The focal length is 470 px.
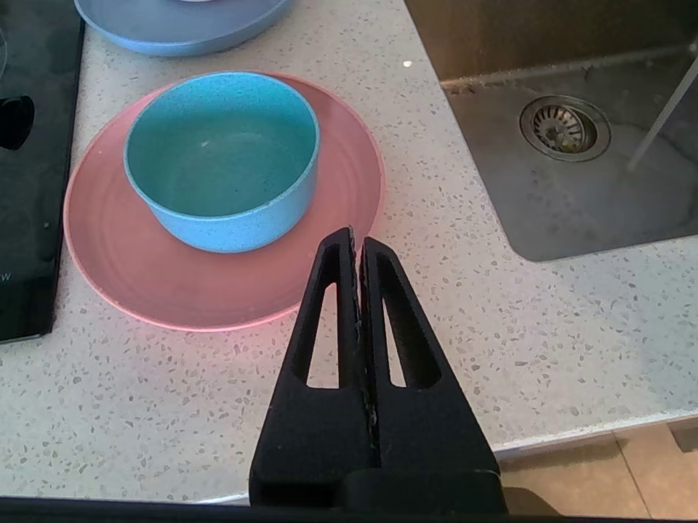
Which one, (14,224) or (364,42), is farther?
(364,42)

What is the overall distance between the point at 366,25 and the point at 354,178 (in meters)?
0.159

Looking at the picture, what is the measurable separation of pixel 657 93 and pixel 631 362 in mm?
514

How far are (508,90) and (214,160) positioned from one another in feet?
1.512

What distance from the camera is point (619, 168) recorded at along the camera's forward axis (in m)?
0.558

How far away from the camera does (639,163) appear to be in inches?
22.18

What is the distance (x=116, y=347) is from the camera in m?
0.228

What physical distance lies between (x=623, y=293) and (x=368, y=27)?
0.828ft

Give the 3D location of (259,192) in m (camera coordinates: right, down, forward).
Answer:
(-0.050, -0.038, 0.260)

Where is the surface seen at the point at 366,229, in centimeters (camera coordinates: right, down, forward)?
(0.9, -1.7, 24.6)

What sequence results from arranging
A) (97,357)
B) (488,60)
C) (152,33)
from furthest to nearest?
1. (488,60)
2. (152,33)
3. (97,357)

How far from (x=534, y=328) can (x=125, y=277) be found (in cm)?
20.6

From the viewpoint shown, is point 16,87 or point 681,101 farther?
point 681,101

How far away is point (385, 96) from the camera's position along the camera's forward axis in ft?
1.061

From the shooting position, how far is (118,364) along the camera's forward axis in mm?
224

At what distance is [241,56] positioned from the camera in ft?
1.088

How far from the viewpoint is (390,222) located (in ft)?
0.898

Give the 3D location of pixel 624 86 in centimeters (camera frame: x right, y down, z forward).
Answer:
(34.3, -21.9, 62.2)

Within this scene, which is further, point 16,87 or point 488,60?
point 488,60

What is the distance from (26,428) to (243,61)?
0.263 meters

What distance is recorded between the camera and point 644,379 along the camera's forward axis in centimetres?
23.8

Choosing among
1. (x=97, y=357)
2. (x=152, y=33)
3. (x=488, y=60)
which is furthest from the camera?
(x=488, y=60)

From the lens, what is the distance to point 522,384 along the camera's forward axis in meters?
0.232
